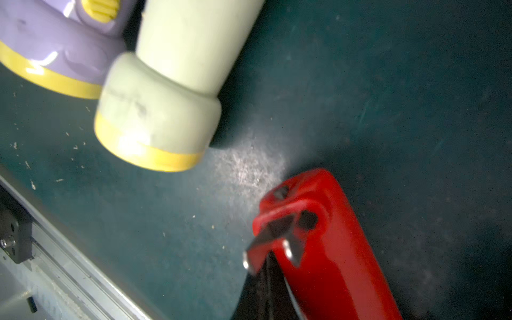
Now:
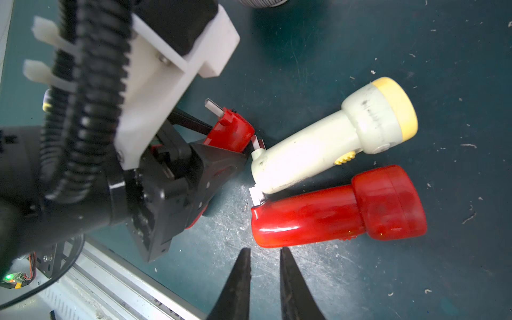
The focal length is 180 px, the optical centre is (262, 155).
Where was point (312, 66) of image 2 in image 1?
out of view
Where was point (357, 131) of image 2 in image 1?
out of view
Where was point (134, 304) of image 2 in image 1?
out of view
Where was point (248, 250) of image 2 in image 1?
moved
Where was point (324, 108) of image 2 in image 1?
out of view
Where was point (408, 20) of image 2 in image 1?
out of view
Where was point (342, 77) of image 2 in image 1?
out of view
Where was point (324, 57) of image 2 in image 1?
out of view
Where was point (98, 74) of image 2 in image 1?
moved
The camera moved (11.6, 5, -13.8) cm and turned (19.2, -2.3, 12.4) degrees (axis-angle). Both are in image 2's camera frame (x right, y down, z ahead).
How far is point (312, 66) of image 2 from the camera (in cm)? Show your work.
Same point in image 1: out of view, so can't triangulate
Depth by eye ≈ 17.8 cm
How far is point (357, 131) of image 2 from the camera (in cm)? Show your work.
Same point in image 1: out of view, so can't triangulate
Depth by eye ≈ 13.0 cm
